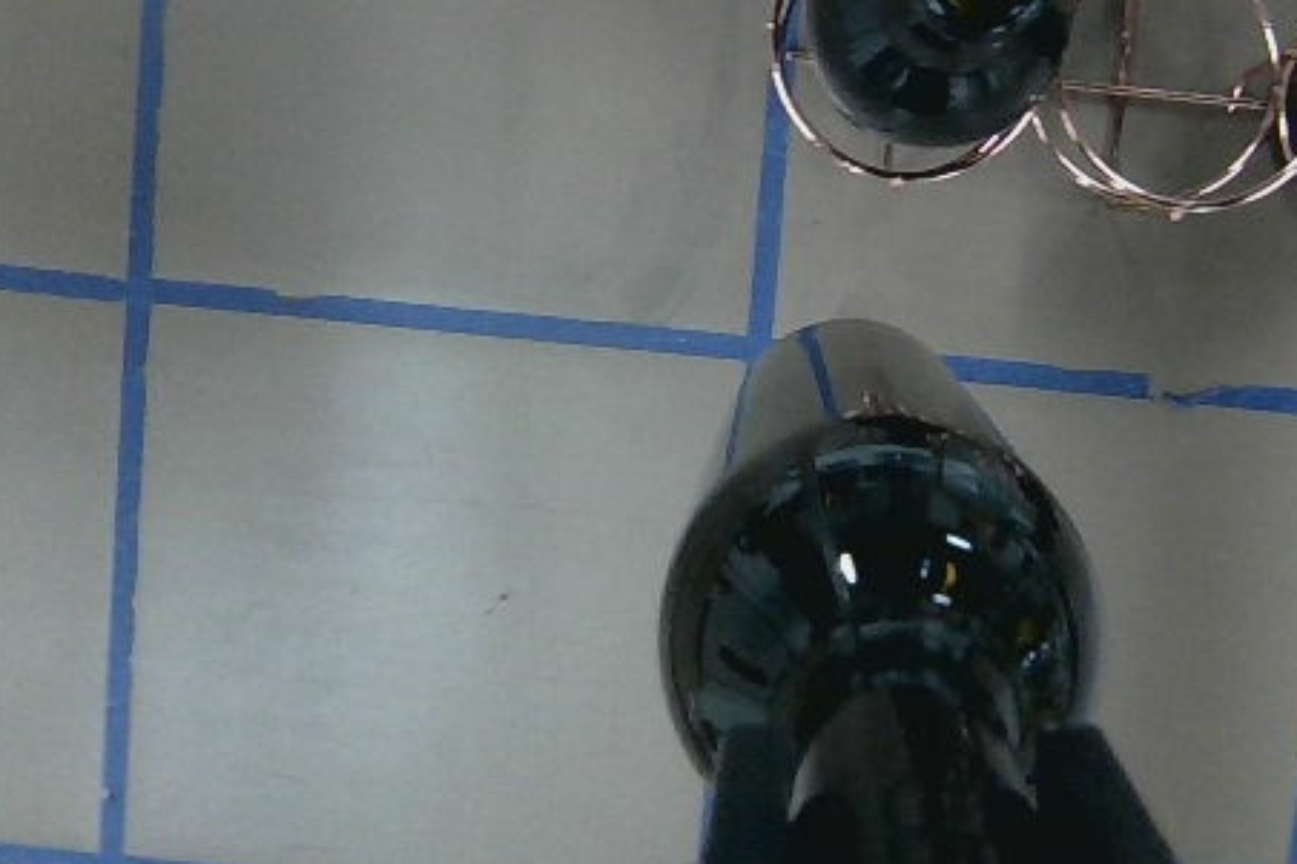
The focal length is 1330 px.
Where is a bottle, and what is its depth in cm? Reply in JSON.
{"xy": [939, 1], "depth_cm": 25.9}
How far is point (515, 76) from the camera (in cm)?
51.2
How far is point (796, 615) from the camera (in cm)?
18.9
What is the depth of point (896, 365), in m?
0.26
